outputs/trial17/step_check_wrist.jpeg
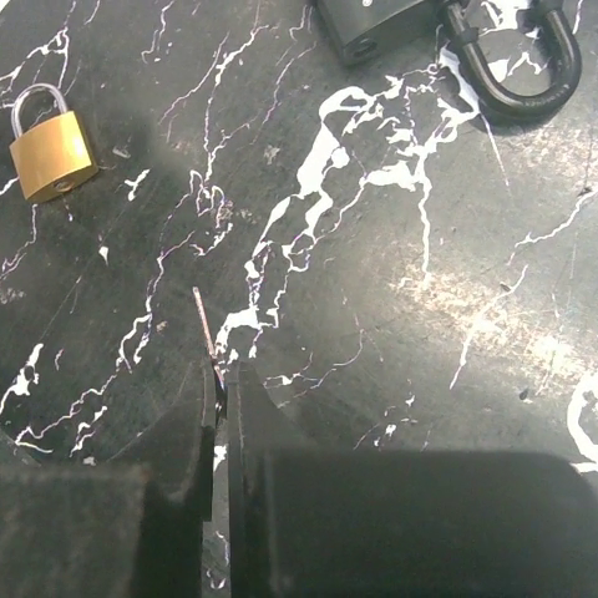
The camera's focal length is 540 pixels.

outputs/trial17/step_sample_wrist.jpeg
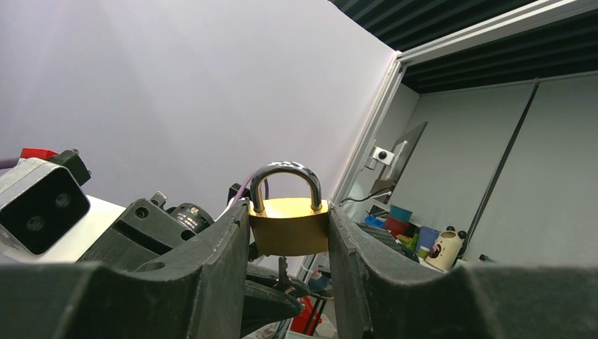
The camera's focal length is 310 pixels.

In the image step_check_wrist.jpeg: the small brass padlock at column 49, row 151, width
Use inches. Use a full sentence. Side to side, the width of the small brass padlock at column 49, row 151 is about 1.4 inches.
